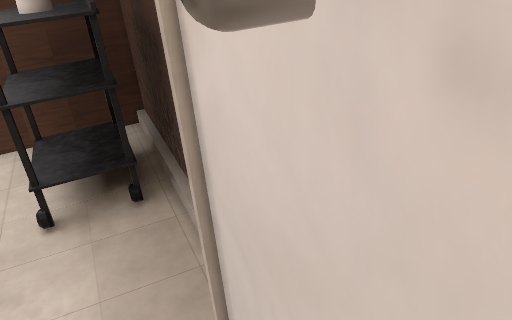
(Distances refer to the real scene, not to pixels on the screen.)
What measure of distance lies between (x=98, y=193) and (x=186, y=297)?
1.010 metres

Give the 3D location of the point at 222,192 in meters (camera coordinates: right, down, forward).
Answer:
(-0.062, 0.060, 0.755)

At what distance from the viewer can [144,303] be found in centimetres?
152.2

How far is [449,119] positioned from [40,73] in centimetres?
234.8

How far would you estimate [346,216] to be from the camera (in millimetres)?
354

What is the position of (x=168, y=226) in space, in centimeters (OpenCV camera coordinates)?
(-41.4, 31.4, 193.5)

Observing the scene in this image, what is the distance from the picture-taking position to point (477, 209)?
22.1 centimetres

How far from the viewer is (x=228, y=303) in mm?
1007

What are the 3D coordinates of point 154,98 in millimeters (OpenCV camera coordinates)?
(-614, -372, 2474)

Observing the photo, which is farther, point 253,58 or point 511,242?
point 253,58

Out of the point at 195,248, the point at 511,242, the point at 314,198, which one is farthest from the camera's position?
the point at 195,248

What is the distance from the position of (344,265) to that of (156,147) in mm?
2267

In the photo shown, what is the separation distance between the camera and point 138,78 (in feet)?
9.711

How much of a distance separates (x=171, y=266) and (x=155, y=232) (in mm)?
266

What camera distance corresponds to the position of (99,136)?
93.44 inches

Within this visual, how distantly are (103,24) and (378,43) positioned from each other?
288.9 cm

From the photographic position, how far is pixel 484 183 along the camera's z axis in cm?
21.2

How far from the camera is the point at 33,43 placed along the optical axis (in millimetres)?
2661

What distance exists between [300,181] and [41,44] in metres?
2.796

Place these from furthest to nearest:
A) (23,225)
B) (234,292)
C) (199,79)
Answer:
(23,225)
(234,292)
(199,79)

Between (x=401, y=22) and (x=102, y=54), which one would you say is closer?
(x=401, y=22)

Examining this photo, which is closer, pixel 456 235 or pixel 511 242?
pixel 511 242

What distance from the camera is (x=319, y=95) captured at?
1.123 feet
